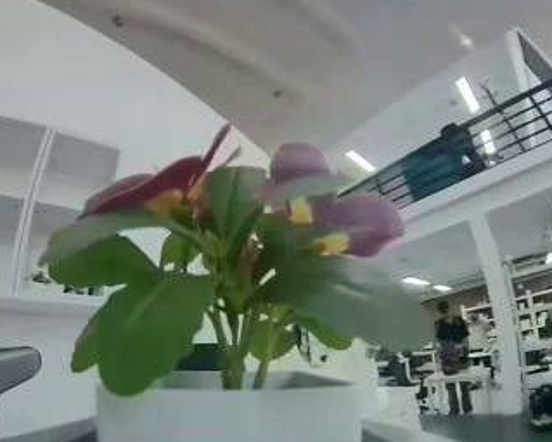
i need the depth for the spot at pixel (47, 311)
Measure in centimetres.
I'd say 64.5 centimetres.
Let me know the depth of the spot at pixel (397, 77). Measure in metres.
The spot at pixel (397, 77) sits about 4.219 metres away.
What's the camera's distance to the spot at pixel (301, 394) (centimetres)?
Depth: 6.3 centimetres.
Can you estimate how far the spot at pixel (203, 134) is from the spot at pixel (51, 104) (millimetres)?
About 893 millimetres apart.
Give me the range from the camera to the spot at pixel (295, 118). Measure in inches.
It's roughly 208.1 inches from the lens.
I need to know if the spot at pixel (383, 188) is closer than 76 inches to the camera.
Nope
